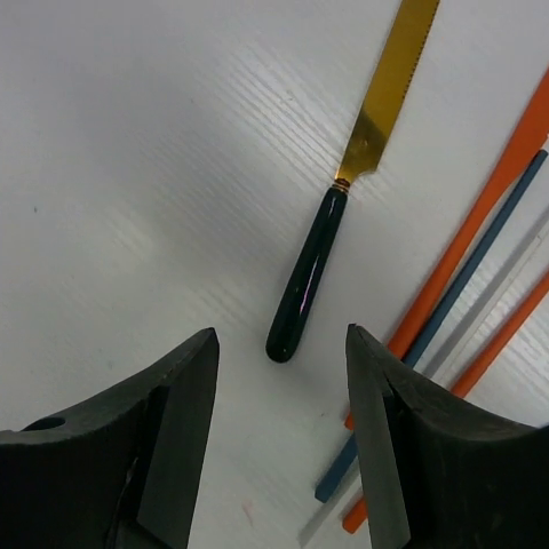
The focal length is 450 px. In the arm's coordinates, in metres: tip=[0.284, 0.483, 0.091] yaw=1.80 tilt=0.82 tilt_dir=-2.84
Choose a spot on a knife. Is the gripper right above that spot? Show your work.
Knife: at (400, 54)
Going straight down, the gripper lands at: (294, 314)
Offset right in the picture ≈ 0.046 m
Offset up in the picture ≈ 0.109 m
Picture right, in the arm's axes = (cos(yaw), sin(yaw)) = (cos(1.80), sin(1.80)) = (-0.227, 0.974)
Picture up, in the arm's axes = (-sin(yaw), cos(yaw)) = (-0.974, -0.227)
Move = offset right · picture right + offset up · picture up = 0.046 · (-0.227, 0.974) + 0.109 · (-0.974, -0.227) = (-0.117, 0.020) m
New position = tip + move = (0.284, 0.483) + (-0.117, 0.020) = (0.167, 0.503) m
Distance to move = √((-0.117)² + 0.020²) = 0.119 m
Lined up (within 0.02 m)? 0.119 ≥ 0.02, so no
